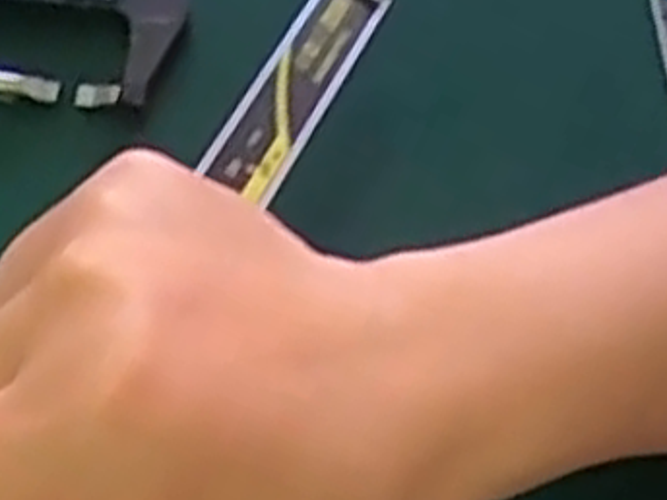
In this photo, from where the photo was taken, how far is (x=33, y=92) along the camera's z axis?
37.5 centimetres

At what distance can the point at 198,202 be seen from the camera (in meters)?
0.250

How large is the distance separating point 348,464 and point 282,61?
0.110 meters

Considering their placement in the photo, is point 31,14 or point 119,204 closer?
point 119,204

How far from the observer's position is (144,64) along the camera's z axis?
38.1 cm

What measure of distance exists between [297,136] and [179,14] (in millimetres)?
102

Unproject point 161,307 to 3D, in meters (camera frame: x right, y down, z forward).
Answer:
(-0.027, 0.009, 0.218)

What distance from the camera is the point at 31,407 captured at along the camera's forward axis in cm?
20.2

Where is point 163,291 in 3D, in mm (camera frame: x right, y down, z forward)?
(-27, 7, 221)

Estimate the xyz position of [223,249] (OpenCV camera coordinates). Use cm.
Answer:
(-1.9, 0.0, 24.2)

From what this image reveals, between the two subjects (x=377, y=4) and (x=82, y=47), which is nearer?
(x=377, y=4)

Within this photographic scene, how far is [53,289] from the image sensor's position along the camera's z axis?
0.214 m

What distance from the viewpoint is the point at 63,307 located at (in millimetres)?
210

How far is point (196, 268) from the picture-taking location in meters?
0.232

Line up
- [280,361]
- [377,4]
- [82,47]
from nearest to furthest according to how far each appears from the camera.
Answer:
[280,361]
[377,4]
[82,47]

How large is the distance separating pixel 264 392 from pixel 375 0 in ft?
0.454

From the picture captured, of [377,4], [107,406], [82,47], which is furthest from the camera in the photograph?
[82,47]

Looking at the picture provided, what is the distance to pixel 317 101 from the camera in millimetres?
314

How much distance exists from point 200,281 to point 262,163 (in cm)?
6.9

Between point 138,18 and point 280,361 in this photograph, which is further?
point 138,18

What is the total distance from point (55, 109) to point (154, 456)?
0.190m

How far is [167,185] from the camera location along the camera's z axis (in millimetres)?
246

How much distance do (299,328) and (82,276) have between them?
0.144 ft
